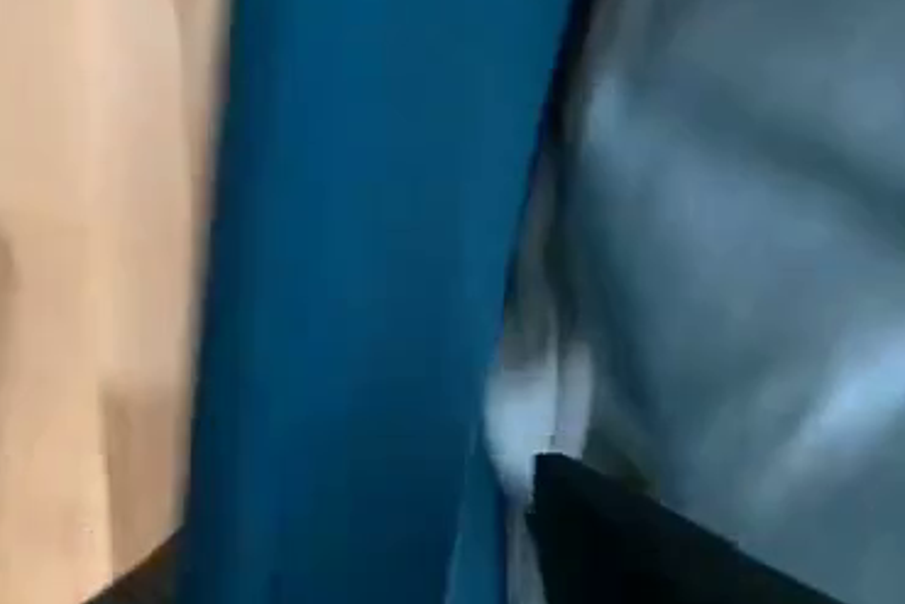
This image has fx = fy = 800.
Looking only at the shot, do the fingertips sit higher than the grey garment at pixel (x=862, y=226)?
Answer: no
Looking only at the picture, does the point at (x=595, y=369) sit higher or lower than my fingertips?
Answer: higher
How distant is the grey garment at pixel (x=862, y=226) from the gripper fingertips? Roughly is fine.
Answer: about 3 inches
